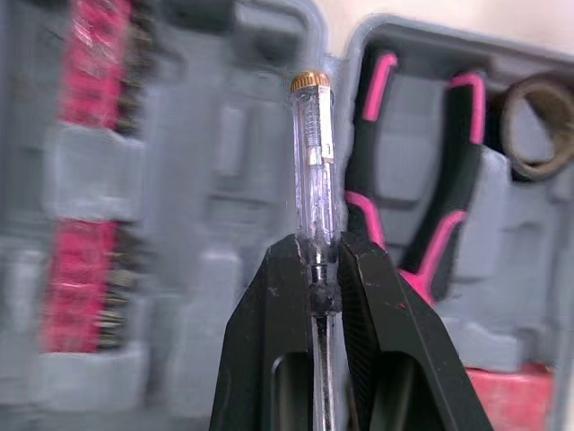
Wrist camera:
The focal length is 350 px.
Question: Which object has the greater depth, point (421, 130) or point (85, 186)?
Answer: Of point (421, 130) and point (85, 186), the more remote from the camera is point (421, 130).

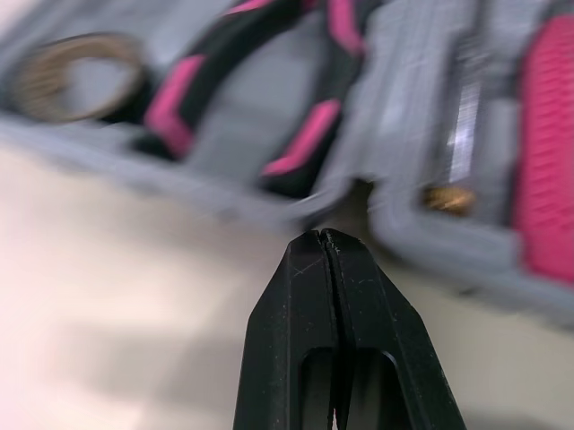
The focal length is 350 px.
Question: Which object has the greater depth, point (117, 26) or point (302, 131)?
Answer: Of point (117, 26) and point (302, 131), the more remote from the camera is point (117, 26).

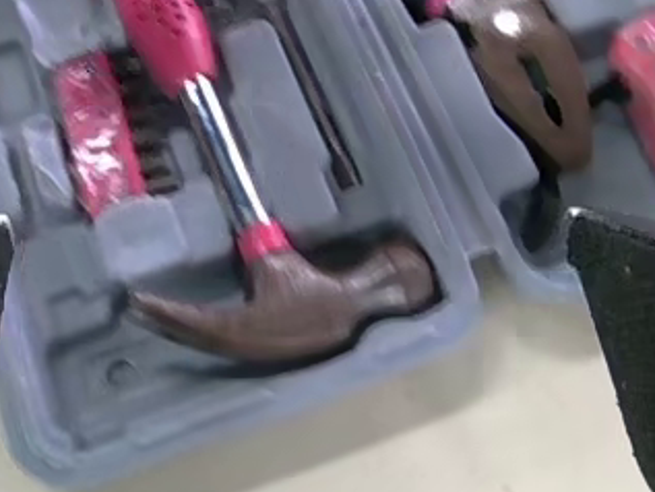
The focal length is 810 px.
Question: Which object has the greater depth, point (352, 147) or point (639, 439)?
Answer: Of point (352, 147) and point (639, 439), the more remote from the camera is point (352, 147).

